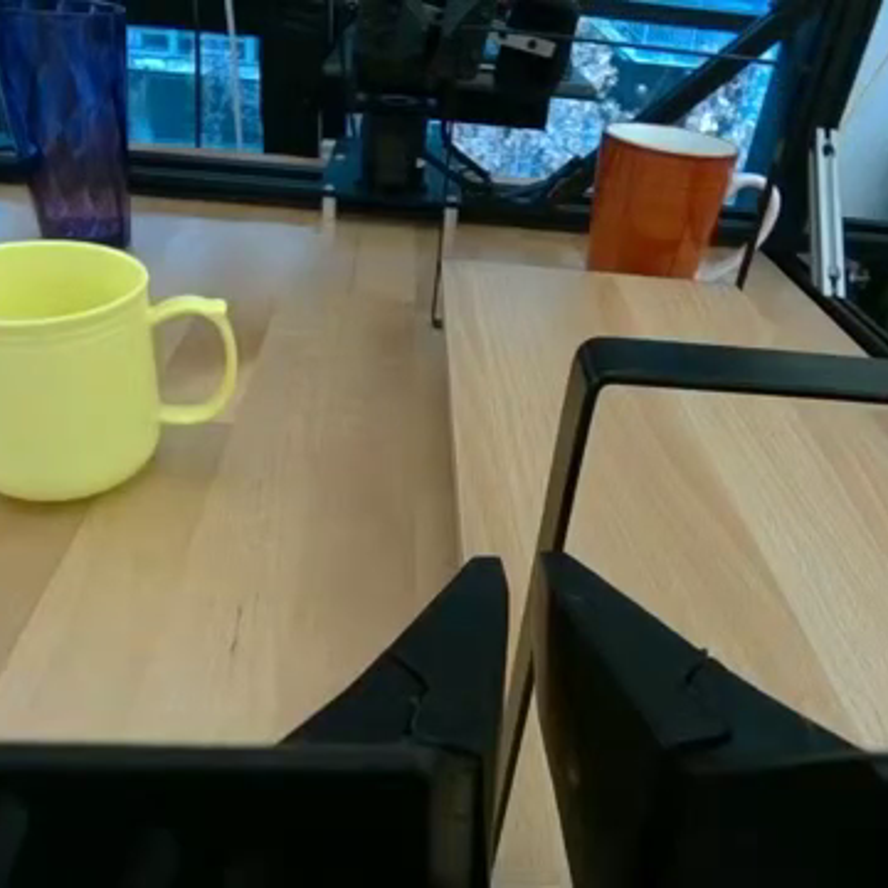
(1) Fingertips to the pale handle at column 181, row 415, what's the distance?
Solution: 317 millimetres.
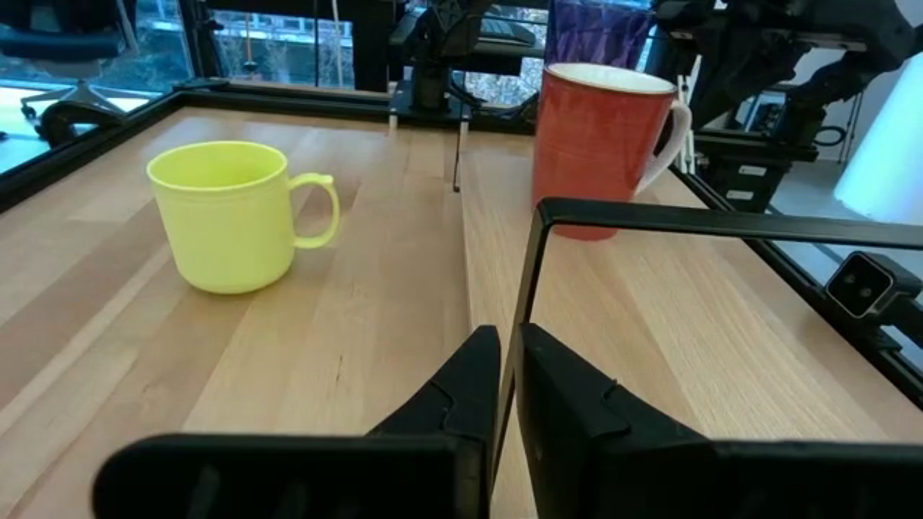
(2) Fingertips to the pale handle at column 306, row 242, what's the distance?
Solution: 321 millimetres.
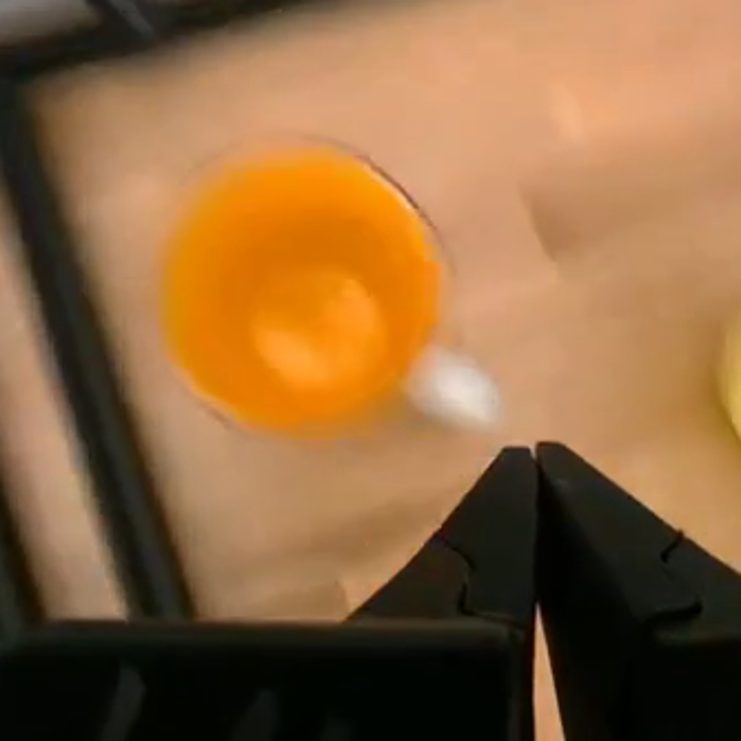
(3) Fingertips to the pale handle at column 453, row 393, what's the distance?
Solution: 124 millimetres.
